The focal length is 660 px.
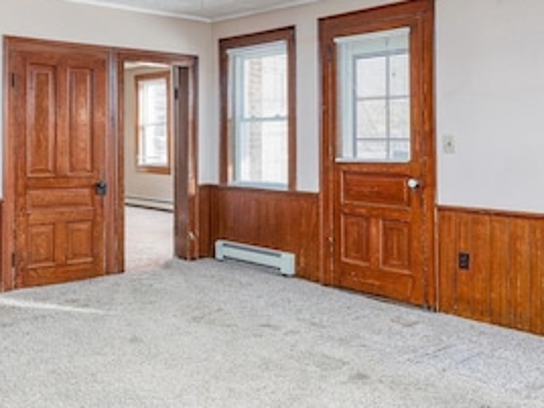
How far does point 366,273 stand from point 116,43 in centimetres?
312

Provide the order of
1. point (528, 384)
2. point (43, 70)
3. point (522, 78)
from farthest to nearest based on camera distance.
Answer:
point (43, 70) → point (522, 78) → point (528, 384)

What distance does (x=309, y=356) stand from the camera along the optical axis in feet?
13.6

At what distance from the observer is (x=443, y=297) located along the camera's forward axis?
5235 mm

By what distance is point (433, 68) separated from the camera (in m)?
5.13

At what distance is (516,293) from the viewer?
4.82 m

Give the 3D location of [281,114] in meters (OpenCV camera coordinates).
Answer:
(0.07, -0.89, 6.48)

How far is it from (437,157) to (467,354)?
1.55 meters

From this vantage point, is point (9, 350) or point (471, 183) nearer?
point (9, 350)

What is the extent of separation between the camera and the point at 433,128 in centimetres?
518

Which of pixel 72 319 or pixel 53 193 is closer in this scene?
pixel 72 319

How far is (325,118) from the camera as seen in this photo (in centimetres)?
593

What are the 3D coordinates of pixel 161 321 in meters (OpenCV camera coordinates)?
(-0.80, 0.83, 4.78)

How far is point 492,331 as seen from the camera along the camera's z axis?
4.79 m

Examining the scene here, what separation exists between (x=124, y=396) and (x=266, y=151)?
12.1ft

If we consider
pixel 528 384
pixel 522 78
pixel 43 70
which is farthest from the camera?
pixel 43 70

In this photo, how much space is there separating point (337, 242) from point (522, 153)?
72.5 inches

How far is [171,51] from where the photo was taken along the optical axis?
6.58 meters

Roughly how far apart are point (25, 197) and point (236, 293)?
2.01 m

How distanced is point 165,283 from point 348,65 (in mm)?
2527

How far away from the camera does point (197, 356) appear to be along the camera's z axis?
4.07m

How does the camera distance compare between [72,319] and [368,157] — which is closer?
[72,319]

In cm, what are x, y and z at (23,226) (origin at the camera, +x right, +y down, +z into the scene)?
(-218, 19, 565)
